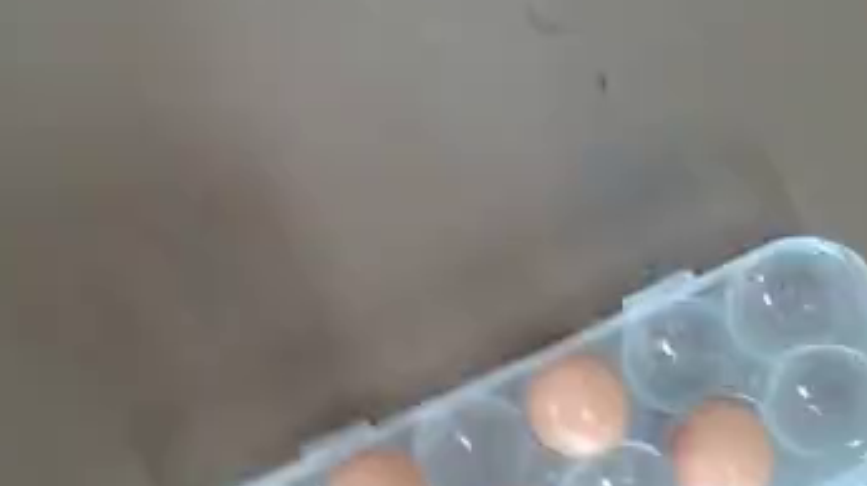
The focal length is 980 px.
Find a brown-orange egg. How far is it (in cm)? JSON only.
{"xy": [578, 406], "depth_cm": 38.2}
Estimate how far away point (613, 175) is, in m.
0.415
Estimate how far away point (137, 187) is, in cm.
40.8
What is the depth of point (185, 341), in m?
0.423
